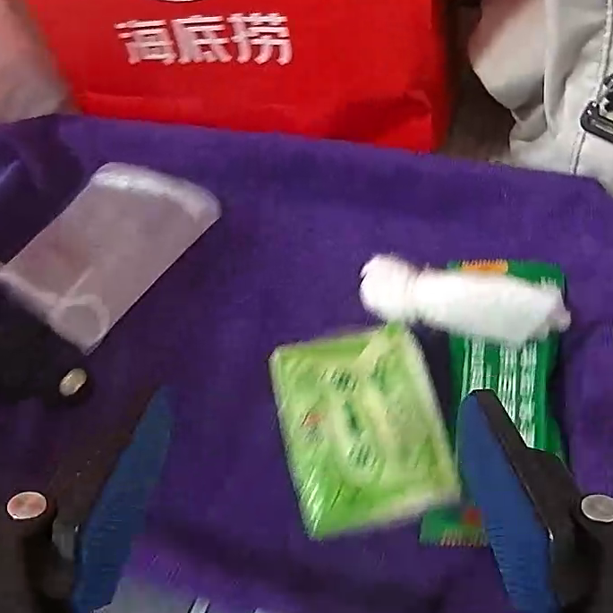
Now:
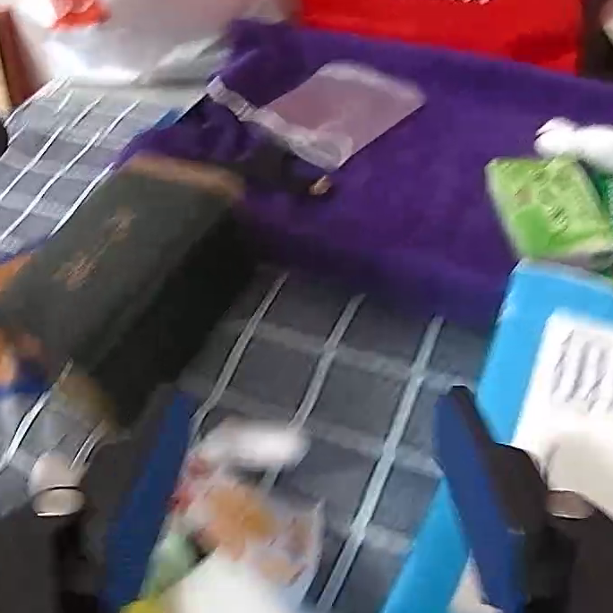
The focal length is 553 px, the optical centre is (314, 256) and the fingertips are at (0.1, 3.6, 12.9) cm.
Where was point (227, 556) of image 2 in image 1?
out of view
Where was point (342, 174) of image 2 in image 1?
[101, 357]
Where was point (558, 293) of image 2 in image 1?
out of view
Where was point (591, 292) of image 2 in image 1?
out of view
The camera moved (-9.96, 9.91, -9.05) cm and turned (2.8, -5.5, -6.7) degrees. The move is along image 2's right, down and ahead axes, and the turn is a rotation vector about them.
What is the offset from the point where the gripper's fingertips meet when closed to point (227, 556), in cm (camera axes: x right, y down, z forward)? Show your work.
In image 1: out of view, so can't triangulate
Estimated depth ≈ 16.0 cm
Right of the camera ≈ -2.8 cm
Down from the camera ≈ 9.8 cm
From the fingertips = (right, down, depth) − fingertips = (-2.8, 9.8, 16.0) − (0.1, 3.6, 12.9) = (-2.9, 6.2, 3.1) cm
Between the fingers? no
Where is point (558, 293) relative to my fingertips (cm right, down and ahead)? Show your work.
In image 1: out of view, so can't triangulate
Estimated depth ≈ 19.5 cm
Right of the camera ≈ 9.3 cm
Down from the camera ≈ 1.4 cm
From the fingertips = (right, down, depth) − fingertips = (9.3, 1.4, 19.5) − (0.1, 3.6, 12.9) = (9.2, -2.2, 6.6) cm
Between the fingers? no
